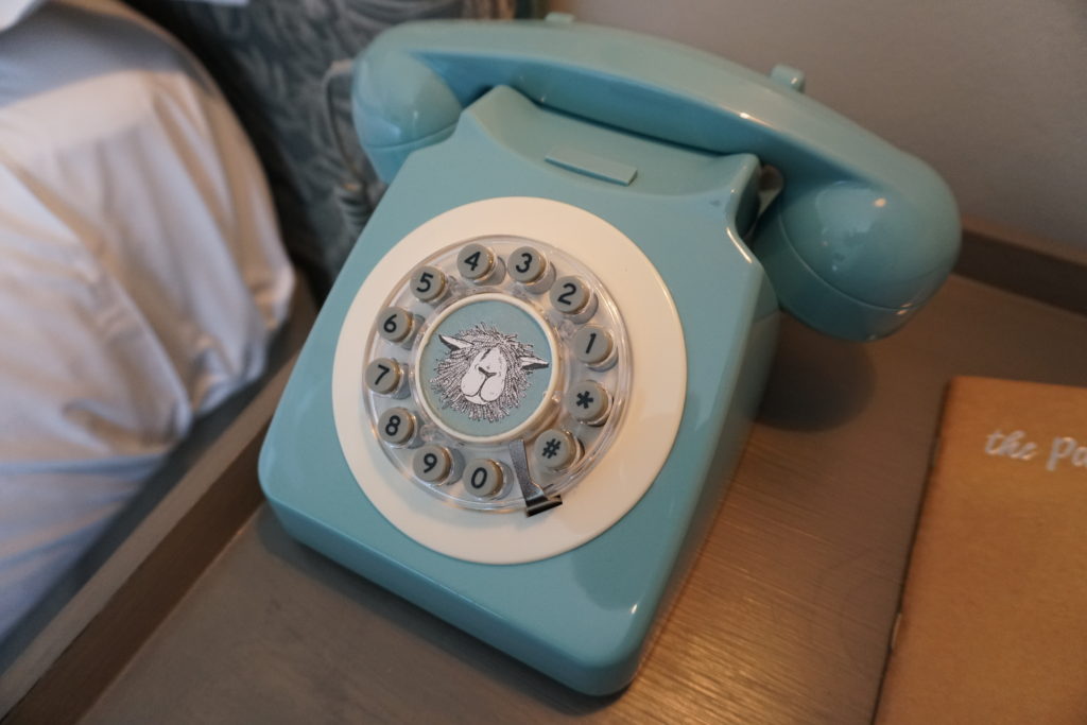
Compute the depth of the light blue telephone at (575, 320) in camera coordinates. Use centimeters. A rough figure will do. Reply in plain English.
Seen from the camera, the light blue telephone at (575, 320) lies at a depth of 33 centimeters.
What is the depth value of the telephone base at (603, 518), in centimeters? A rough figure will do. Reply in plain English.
The estimated depth of the telephone base at (603, 518) from the camera is 31 centimeters.
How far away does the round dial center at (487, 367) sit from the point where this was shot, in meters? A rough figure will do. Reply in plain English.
In this image, the depth of the round dial center at (487, 367) is roughly 0.33 meters.
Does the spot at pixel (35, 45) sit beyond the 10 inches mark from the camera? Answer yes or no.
Yes
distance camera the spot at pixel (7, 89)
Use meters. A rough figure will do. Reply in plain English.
The z-distance from the camera to the spot at pixel (7, 89) is 0.39 meters.
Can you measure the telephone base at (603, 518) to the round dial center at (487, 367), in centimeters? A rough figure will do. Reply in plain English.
The round dial center at (487, 367) lies at a distance from the telephone base at (603, 518) of about 7 centimeters.
